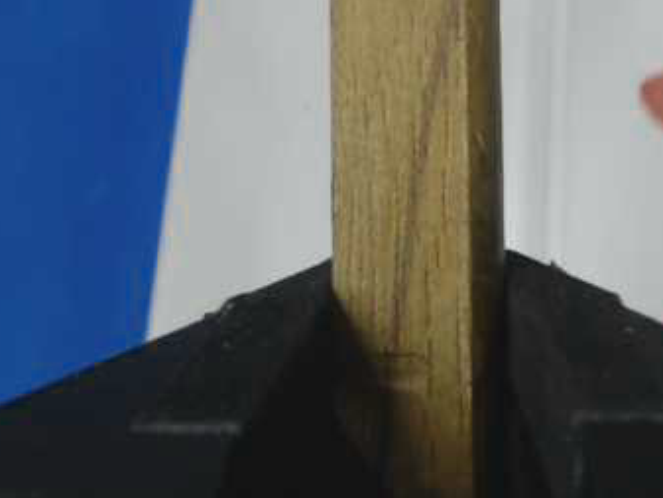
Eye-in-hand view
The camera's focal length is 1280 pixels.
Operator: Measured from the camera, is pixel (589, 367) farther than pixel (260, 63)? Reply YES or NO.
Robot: NO.
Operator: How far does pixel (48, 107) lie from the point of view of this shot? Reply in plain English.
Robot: The distance from the camera to pixel (48, 107) is 29.4 cm.
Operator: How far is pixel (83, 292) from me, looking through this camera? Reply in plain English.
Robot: In this image, the depth of pixel (83, 292) is roughly 27.9 cm.
